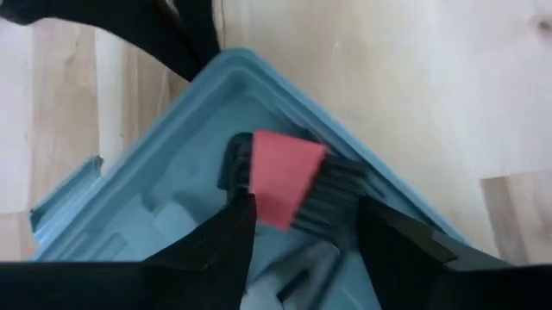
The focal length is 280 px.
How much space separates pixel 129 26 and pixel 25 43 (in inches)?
5.80

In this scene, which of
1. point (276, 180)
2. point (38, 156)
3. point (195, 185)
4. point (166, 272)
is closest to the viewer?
point (166, 272)

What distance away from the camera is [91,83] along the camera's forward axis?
0.159 meters

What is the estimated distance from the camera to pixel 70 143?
6.16 inches

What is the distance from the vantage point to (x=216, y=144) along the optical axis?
133 millimetres

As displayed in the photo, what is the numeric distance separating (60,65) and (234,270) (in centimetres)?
17.2

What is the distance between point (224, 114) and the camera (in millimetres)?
133

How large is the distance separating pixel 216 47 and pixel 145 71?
0.213ft

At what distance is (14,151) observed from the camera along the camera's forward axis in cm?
16.4

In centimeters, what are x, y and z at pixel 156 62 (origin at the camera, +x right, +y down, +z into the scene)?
(-6.6, -5.1, 15.2)

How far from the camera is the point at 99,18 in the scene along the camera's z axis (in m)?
0.078

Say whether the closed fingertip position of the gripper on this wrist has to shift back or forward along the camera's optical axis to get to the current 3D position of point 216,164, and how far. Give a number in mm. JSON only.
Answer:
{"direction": "forward", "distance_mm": 23}

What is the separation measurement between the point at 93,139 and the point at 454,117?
180 millimetres

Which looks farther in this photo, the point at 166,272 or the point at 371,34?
the point at 371,34

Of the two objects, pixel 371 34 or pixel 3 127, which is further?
pixel 3 127

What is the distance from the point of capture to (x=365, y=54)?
0.423ft

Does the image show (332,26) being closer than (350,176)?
No

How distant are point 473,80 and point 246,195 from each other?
0.350 ft

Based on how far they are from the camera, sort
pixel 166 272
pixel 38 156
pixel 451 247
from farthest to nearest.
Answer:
1. pixel 38 156
2. pixel 451 247
3. pixel 166 272

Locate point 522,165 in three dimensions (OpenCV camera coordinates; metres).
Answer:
(0.097, 0.004, 0.110)

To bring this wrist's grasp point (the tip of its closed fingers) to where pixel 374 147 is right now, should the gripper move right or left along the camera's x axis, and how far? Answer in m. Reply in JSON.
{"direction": "right", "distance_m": 0.032}

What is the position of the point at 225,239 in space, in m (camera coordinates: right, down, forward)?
(-0.012, 0.020, 0.067)

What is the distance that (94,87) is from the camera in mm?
158

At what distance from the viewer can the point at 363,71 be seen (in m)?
0.128

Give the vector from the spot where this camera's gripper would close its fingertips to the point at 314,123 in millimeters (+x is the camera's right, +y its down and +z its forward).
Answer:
(5, -32, 7)

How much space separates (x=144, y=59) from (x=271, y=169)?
0.335 feet

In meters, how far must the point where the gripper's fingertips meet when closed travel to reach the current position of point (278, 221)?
0.012
